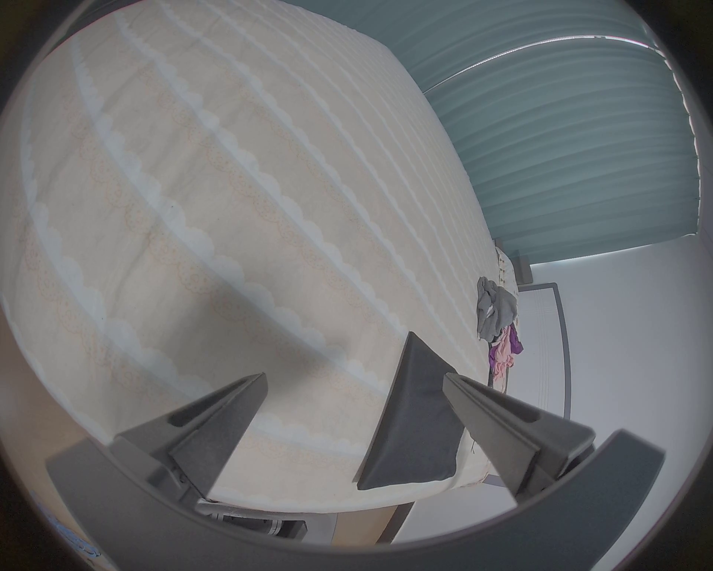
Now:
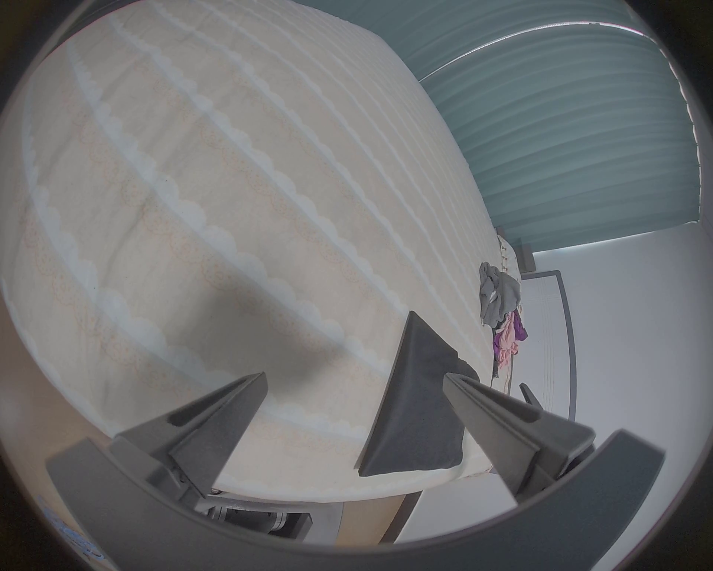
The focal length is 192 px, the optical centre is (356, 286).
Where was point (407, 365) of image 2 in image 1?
[405, 384]
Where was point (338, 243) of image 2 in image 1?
[342, 269]
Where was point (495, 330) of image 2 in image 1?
[491, 344]
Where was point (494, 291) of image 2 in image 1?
[491, 306]
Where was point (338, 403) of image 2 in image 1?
[340, 423]
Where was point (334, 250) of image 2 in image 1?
[339, 276]
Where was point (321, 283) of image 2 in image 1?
[325, 310]
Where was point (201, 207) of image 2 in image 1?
[209, 236]
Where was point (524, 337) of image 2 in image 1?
[519, 350]
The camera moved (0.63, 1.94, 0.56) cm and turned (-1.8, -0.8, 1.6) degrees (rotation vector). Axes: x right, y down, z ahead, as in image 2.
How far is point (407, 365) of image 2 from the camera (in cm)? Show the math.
In image 1: (405, 384)
Lens distortion: too large to triangulate
Depth by eye ~ 21.9 cm
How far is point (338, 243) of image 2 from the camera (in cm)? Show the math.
In image 1: (342, 269)
Lens distortion: small
With the camera's turn undone = (342, 269) rotated by (1.8, 0.8, -1.6) degrees = (344, 263)
Disparity in y = 263 - 243 = 20 px
Pixels from centre = 263 - 286 = -23 px
Depth = (focal length * move down - pixels from centre * move ahead) / disparity = (192 * 1.94 - (-23) * 0.56) / 20 = (372.48 - (-12.88)) / 20 = 385.36 / 20 = 19.3 cm
